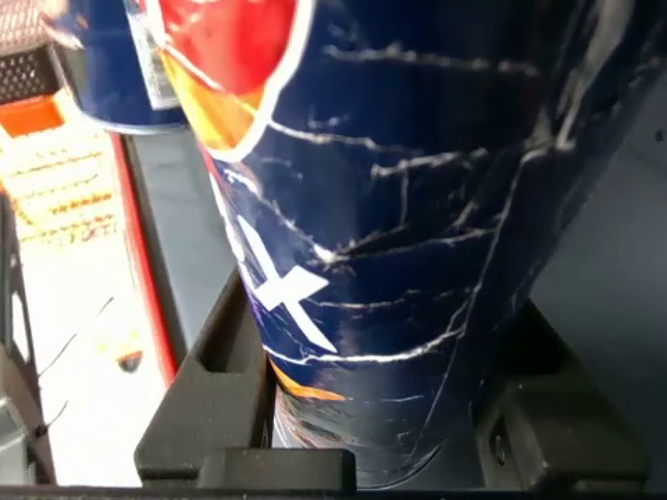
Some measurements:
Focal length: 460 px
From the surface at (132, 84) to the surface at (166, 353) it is 5 in.
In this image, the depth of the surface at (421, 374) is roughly 3 in.
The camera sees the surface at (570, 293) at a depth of 9 in.
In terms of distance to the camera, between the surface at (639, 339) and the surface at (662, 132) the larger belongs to the surface at (662, 132).
